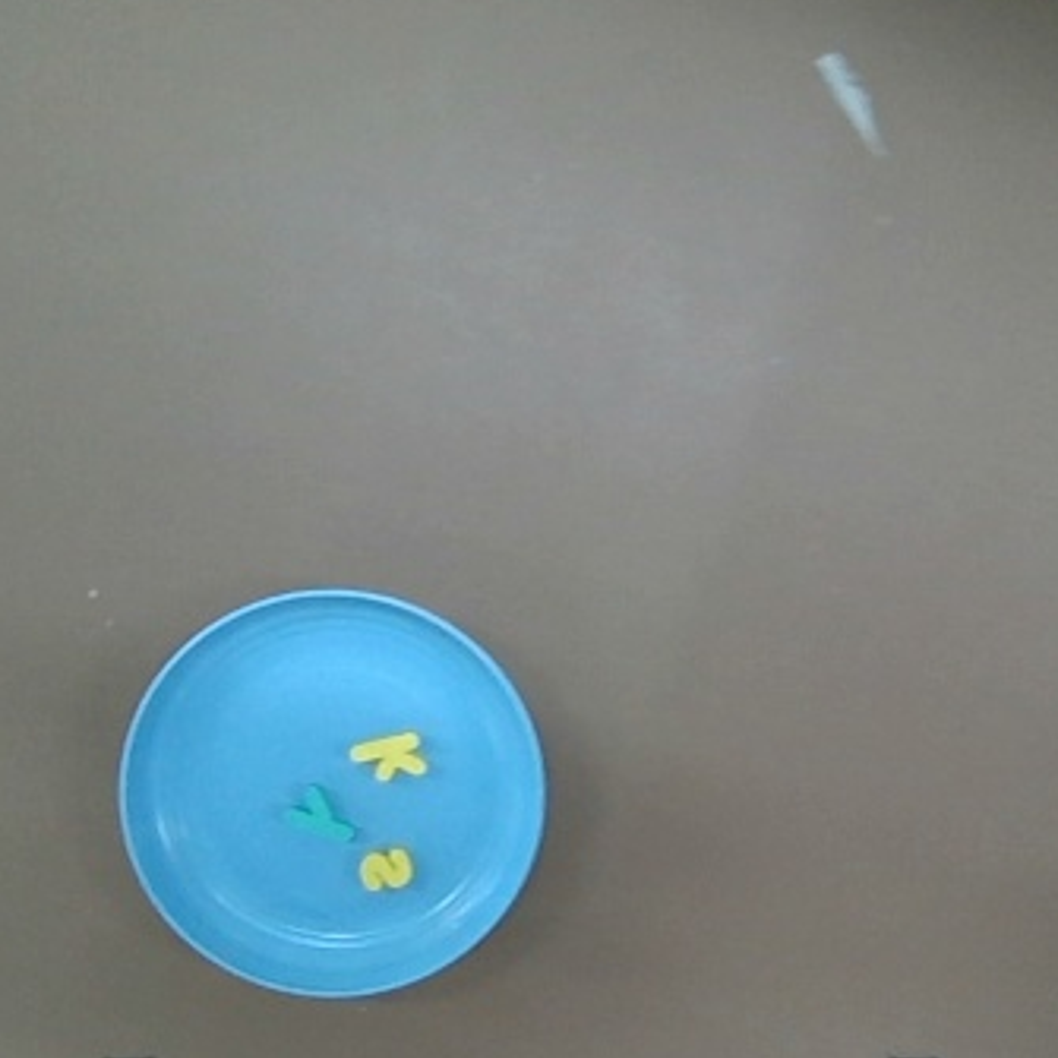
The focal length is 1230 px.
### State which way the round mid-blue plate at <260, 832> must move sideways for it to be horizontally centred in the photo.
right

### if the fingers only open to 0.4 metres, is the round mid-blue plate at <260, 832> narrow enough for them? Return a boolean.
true

